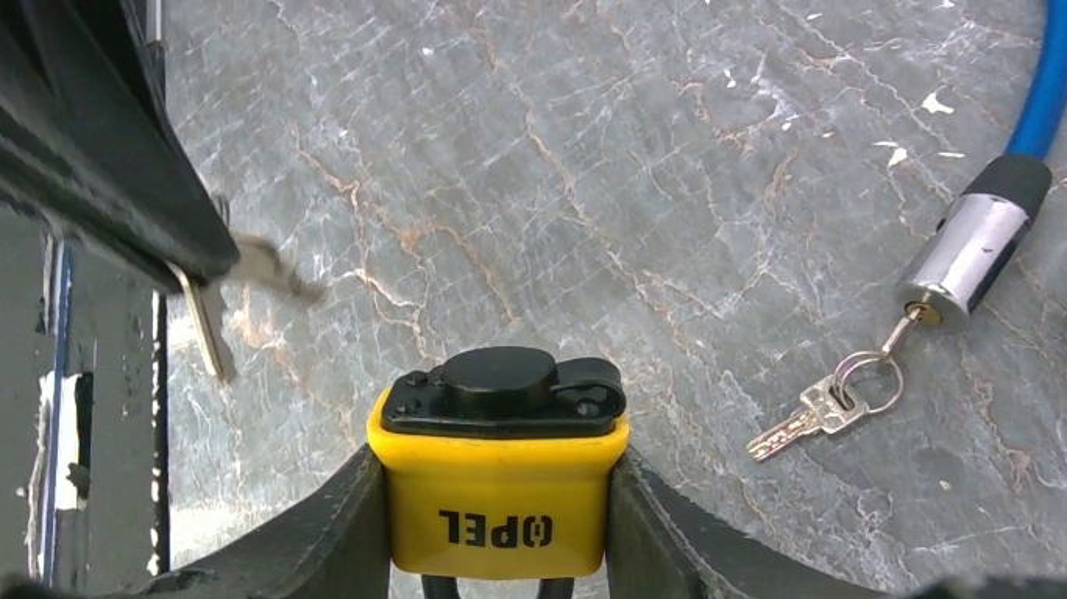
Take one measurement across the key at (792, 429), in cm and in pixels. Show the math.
Actual size ≈ 4.0 cm
Edges: (753, 455), (854, 390)
Size in the image = √((854 − 753)² + (455 − 390)²) = 120 px
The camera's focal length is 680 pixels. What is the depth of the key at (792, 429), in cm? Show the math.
Depth = focal length × actual size ÷ size in the image = 680 × 4.0 ÷ 120 = 22.7 cm
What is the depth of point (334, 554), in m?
0.089
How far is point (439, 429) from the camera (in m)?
0.126
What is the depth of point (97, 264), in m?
0.363
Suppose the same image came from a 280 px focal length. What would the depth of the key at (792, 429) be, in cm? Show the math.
Depth = focal length × actual size ÷ size in the image = 280 × 4.0 ÷ 120 = 9.3 cm
